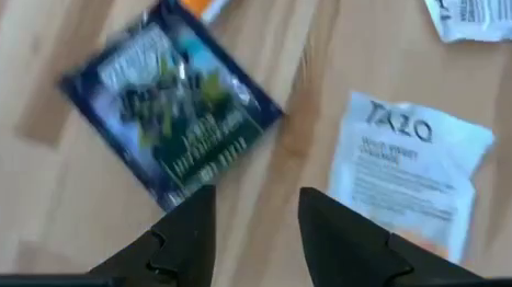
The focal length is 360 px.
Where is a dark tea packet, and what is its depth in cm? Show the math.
Position in the image: (171, 99)
Opposite edges: (118, 37), (227, 166)
Apparent size = √((227 − 118)² + (166 − 37)²) = 169 px
True size ≈ 7.3 cm
Depth = focal length × true size / apparent size = 360 × 7.3 / 169 = 15.6 cm
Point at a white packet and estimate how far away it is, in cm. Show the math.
Position in the image: (413, 167)
Opposite edges: (333, 156), (474, 193)
Apparent size = √((474 − 333)² + (193 − 156)²) = 146 px
True size ≈ 6.5 cm
Depth = focal length × true size / apparent size = 360 × 6.5 / 146 = 16.0 cm
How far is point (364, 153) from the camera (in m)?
0.154
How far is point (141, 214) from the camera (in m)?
0.147
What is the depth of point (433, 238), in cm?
15.1
